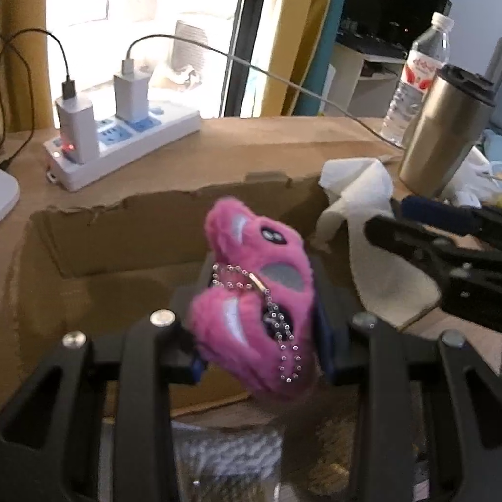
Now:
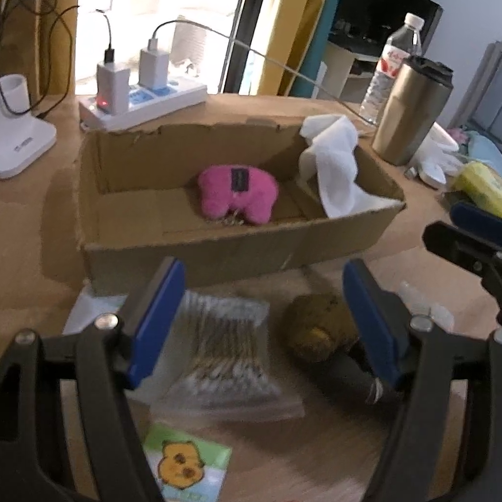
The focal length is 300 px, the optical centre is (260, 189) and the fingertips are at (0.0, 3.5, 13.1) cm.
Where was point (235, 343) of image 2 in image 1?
[238, 496]
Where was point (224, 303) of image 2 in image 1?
[224, 453]
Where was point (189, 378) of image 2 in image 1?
out of view
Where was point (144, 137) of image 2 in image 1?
[106, 213]
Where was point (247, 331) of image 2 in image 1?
[253, 483]
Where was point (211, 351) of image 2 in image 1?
out of view
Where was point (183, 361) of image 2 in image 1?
out of view
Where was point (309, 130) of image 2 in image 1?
[331, 179]
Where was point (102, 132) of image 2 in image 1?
[50, 211]
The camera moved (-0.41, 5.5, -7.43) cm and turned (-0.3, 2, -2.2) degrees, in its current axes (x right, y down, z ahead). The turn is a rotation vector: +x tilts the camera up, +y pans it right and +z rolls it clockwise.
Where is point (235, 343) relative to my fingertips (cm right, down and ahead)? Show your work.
Same point in image 1: (238, 496)
Lens distortion: too large to triangulate
Estimated depth ≈ 15.4 cm
Right of the camera ≈ -1.4 cm
Down from the camera ≈ 8.8 cm
From the fingertips = (right, down, depth) - fingertips = (-1.4, 8.8, 15.4) - (0.0, 3.5, 13.1) = (-1.4, 5.3, 2.3) cm
Between the fingers? no
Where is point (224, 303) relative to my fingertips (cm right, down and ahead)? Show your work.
Same point in image 1: (224, 453)
Lens distortion: too large to triangulate
Estimated depth ≈ 17.7 cm
Right of the camera ≈ -2.2 cm
Down from the camera ≈ 7.2 cm
From the fingertips = (right, down, depth) - fingertips = (-2.2, 7.2, 17.7) - (0.0, 3.5, 13.1) = (-2.2, 3.7, 4.6) cm
Between the fingers? no
